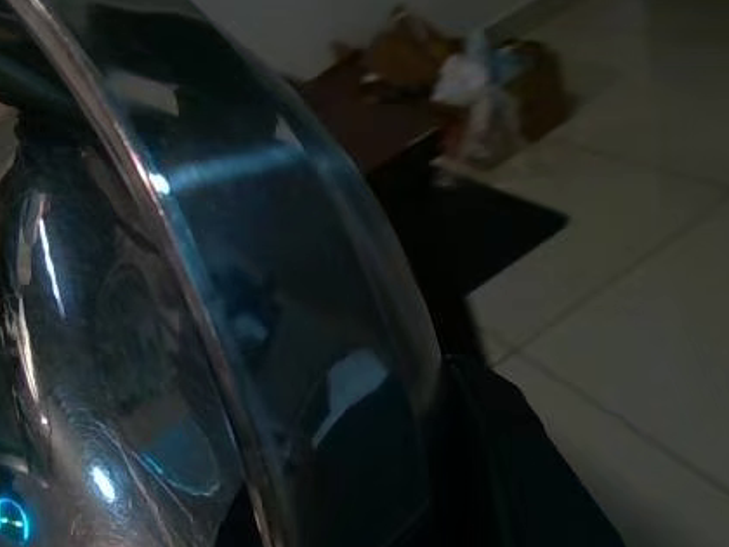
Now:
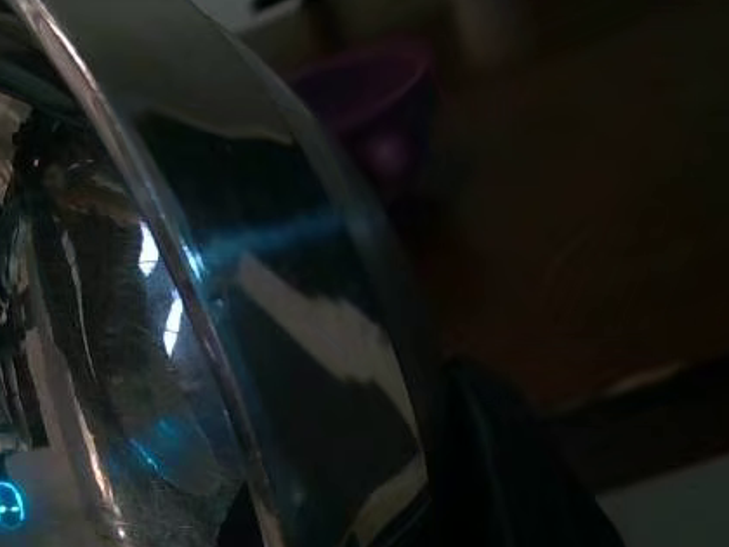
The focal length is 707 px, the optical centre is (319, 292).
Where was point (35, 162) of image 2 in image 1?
moved
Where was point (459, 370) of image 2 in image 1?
on the gripper
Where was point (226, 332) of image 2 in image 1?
on the gripper
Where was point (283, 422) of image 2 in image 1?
on the gripper
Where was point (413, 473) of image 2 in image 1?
on the gripper
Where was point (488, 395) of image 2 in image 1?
on the gripper
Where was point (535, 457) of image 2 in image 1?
on the gripper
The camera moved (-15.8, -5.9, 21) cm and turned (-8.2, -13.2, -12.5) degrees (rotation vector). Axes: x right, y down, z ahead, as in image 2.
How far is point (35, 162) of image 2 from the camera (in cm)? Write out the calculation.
Same point in image 1: it moved, so can't triangulate
Depth by eye ≈ 14.7 cm
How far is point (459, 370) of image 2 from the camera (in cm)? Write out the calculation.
Same point in image 1: it moves with the camera, so can't triangulate
Depth by eye ≈ 7.9 cm
